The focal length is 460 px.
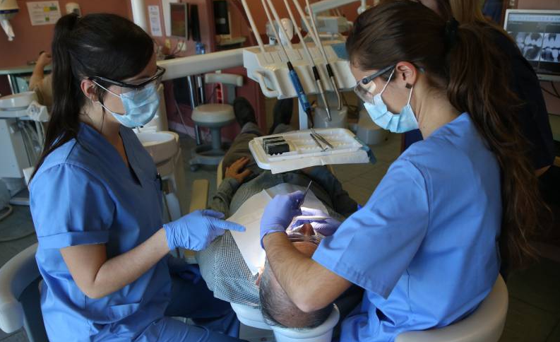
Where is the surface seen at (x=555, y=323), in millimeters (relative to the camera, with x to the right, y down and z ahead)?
(1166, 645, 1879)

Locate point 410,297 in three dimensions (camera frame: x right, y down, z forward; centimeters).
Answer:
(25, 24, 87)

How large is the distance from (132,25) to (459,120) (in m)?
0.75

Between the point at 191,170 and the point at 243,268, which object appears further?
the point at 191,170

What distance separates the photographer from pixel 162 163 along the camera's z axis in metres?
1.61

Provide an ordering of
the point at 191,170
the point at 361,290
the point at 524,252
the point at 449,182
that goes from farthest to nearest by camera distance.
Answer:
the point at 191,170 > the point at 361,290 > the point at 524,252 > the point at 449,182

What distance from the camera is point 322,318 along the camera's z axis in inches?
39.9

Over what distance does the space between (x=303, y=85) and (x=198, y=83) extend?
3020mm

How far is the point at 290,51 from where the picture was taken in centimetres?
132

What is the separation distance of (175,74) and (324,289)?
85 centimetres

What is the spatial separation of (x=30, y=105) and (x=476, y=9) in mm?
2311

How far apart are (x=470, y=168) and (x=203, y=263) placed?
81cm

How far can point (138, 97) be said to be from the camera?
1112 millimetres

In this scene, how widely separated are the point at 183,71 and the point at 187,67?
17 mm

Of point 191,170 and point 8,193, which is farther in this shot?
point 191,170

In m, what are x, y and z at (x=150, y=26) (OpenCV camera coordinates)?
(-1.20, -1.34, 4.31)

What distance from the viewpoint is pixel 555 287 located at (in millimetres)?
2092

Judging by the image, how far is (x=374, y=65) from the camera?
2.91ft

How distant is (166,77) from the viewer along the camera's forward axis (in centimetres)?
134

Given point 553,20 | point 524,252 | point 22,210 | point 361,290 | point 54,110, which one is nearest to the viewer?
point 524,252

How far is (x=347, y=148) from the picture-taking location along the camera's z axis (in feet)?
4.20

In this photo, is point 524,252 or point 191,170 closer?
point 524,252

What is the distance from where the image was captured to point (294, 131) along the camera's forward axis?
145 centimetres
